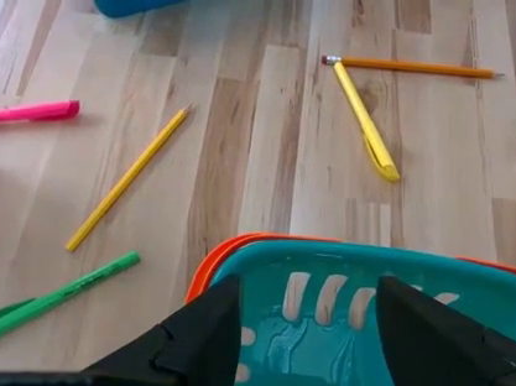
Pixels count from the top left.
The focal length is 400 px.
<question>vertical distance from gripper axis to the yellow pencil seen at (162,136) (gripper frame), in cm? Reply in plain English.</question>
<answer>Shift 0.7 cm up to line up.</answer>
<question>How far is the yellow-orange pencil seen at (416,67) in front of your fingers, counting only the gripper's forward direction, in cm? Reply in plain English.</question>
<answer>About 34.9 cm along the axis.</answer>
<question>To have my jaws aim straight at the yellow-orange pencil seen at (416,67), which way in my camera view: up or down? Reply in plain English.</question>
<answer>In the picture, up.</answer>
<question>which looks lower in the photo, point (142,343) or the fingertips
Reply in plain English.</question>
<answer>Point (142,343) is lower in the photo.</answer>
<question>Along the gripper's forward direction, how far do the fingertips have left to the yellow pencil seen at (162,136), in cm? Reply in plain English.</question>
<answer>Something like 28.0 cm.</answer>
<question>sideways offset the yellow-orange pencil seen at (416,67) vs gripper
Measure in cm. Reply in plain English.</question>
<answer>About 13.0 cm right, I think.</answer>
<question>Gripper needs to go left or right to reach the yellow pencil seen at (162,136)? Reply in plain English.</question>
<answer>Left.</answer>
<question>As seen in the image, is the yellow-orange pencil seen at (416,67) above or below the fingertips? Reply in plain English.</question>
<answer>The yellow-orange pencil seen at (416,67) appears above the fingertips in the image.</answer>
